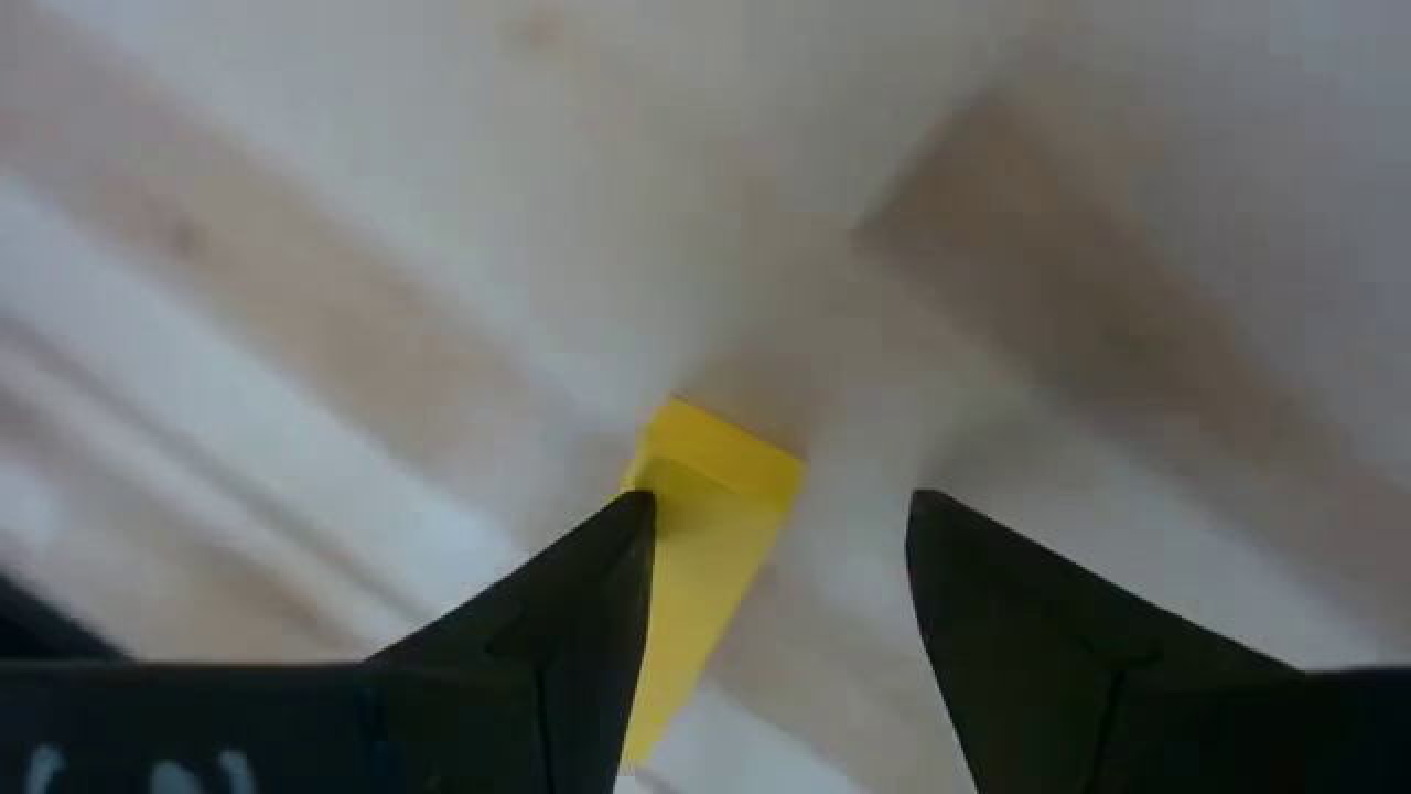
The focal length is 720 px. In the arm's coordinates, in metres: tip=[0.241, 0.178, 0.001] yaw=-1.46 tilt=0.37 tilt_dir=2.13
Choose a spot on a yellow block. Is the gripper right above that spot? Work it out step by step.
Yellow block: at (711, 512)
Spot straight below the gripper: (786, 523)
Gap right in the picture ~ -0.010 m
Gap up in the picture ~ 0.002 m
Picture right, in the arm's axes = (cos(yaw), sin(yaw)) = (cos(-1.46), sin(-1.46)) = (0.111, -0.994)
Picture up, in the arm's axes = (-sin(yaw), cos(yaw)) = (0.994, 0.111)
Move = gap right * picture right + gap up * picture up = -0.010 * (0.111, -0.994) + 0.002 * (0.994, 0.111) = (0.001, 0.010) m
Target = tip + move = (0.241, 0.178) + (0.001, 0.010) = (0.242, 0.188) m
Length of the move = sqrt(0.001**2 + 0.010**2) = 0.010 m
Lined up (within 0.02 m)? 0.010 < 0.02, so yes
